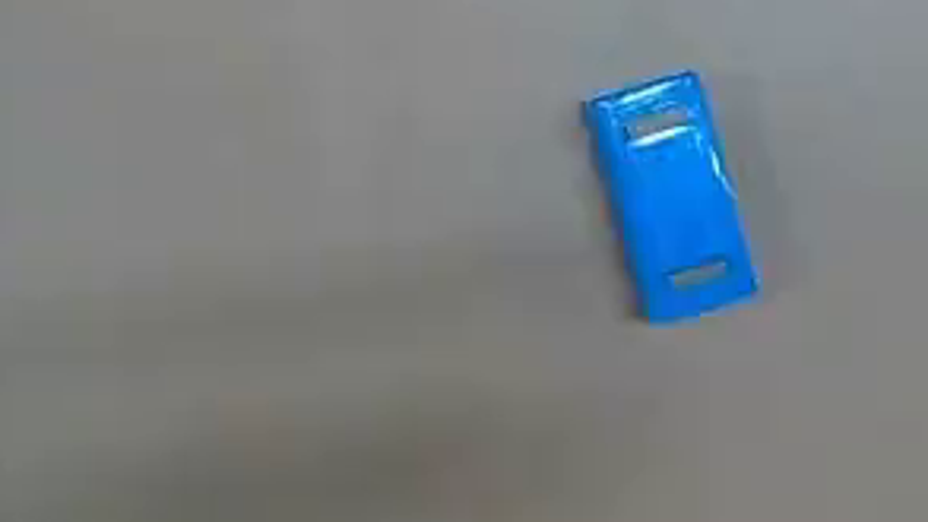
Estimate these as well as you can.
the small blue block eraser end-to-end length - 108 mm
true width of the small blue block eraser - 53 mm
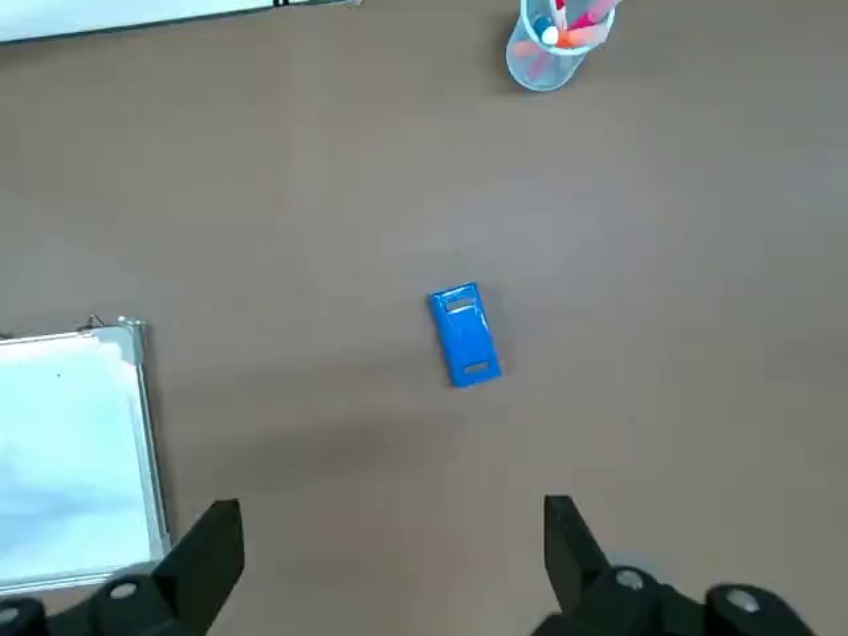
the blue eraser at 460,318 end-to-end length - 107 mm
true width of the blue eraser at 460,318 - 53 mm
